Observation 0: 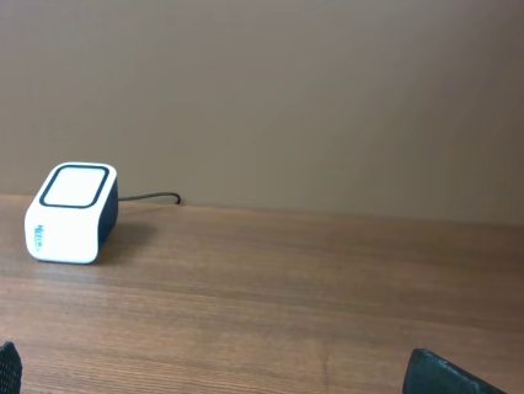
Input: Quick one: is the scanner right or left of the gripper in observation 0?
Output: left
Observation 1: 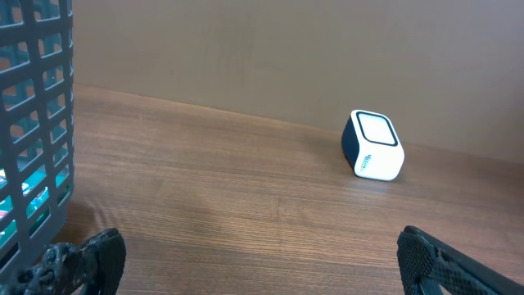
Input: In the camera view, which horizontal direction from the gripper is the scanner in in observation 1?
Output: right
